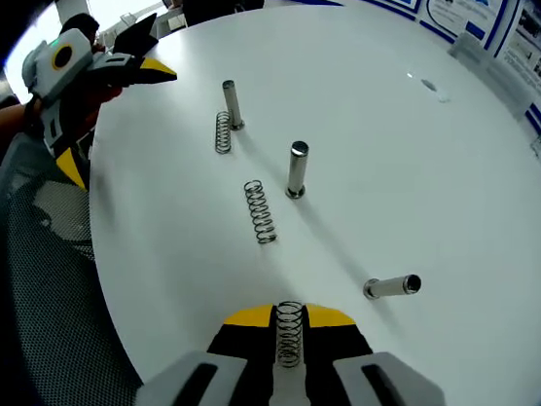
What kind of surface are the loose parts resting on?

They are on a smooth white tabletop with a curved edge.

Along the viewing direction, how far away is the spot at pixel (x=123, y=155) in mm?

213 mm

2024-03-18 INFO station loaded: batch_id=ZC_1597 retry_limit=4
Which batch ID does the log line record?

ZC_1597

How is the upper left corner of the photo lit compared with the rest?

Very bright, with overexposed patches

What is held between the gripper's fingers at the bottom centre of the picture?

A metal coil spring

